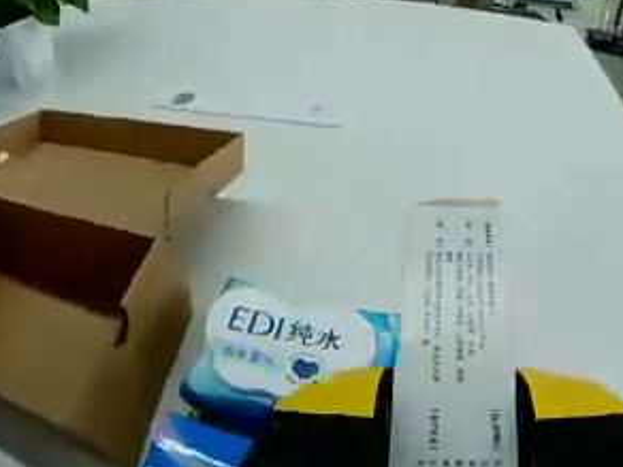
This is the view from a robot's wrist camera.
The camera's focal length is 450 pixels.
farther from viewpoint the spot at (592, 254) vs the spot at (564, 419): The spot at (592, 254).
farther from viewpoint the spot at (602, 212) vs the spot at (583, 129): The spot at (583, 129).
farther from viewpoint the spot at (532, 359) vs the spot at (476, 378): The spot at (532, 359).
